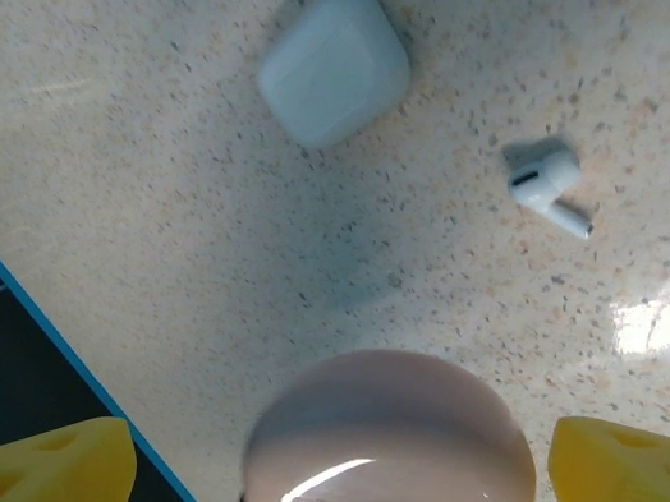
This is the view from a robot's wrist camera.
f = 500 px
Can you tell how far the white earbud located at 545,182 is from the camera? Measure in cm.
The camera is 15.9 cm from the white earbud located at 545,182.
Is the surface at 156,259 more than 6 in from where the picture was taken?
Yes
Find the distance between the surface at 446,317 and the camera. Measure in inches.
Close to 8.9 in.
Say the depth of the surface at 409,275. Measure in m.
0.227 m, roughly.
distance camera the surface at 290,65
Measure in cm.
18.3 cm, roughly.
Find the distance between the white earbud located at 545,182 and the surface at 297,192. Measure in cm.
roughly 11.8 cm
